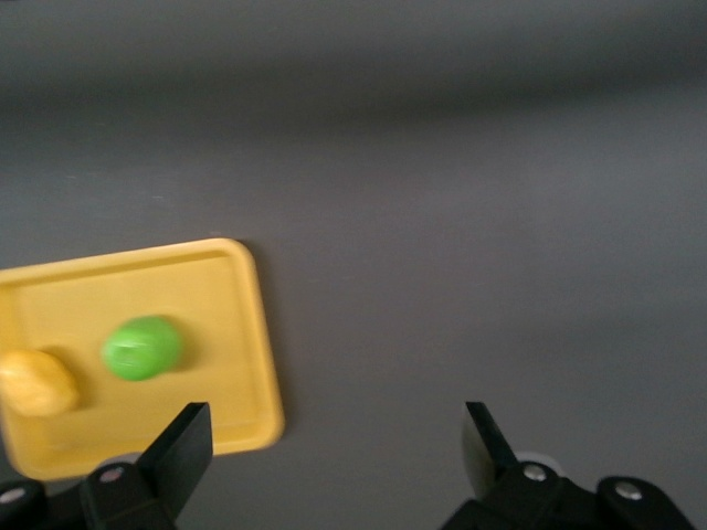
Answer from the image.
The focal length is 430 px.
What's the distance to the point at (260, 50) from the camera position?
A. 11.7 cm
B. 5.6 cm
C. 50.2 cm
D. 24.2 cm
C
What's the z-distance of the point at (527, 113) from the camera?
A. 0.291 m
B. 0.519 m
B
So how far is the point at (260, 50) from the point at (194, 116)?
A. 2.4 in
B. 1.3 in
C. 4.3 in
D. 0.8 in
C
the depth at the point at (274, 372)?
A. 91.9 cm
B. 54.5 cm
B
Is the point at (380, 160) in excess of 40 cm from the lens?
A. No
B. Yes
B
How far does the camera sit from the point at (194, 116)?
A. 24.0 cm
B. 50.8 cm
B
